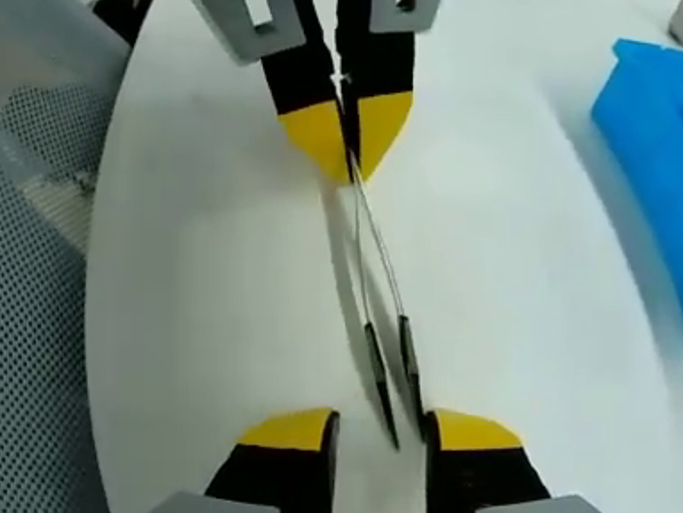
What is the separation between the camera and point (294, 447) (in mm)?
82

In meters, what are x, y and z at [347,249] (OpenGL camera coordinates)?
(0.002, 0.003, -0.149)

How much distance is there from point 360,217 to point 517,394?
9.4cm

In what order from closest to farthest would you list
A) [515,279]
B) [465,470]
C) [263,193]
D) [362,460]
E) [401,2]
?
[465,470] < [401,2] < [362,460] < [515,279] < [263,193]

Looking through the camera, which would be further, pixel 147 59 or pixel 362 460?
pixel 147 59

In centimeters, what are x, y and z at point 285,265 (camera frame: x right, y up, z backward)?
(-2.2, -0.4, -14.8)

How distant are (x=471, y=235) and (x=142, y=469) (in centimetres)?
16.6

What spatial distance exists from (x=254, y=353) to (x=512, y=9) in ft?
0.93

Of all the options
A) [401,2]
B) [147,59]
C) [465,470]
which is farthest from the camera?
[147,59]

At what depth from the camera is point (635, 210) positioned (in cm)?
14.9

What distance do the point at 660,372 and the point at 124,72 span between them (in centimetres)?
36.8

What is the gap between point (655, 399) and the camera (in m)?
0.11

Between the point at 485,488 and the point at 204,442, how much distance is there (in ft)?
0.33

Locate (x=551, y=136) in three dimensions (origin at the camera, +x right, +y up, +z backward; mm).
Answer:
(109, 61, -168)

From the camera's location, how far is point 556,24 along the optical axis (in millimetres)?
212

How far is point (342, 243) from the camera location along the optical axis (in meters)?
0.15

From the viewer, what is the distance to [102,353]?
5.37 inches

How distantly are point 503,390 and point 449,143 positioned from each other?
0.11 metres

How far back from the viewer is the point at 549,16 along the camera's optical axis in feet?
0.71

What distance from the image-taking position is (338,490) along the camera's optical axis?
0.12m

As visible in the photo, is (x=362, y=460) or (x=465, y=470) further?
(x=362, y=460)

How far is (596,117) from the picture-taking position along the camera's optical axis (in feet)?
0.56

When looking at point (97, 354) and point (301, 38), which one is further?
point (97, 354)
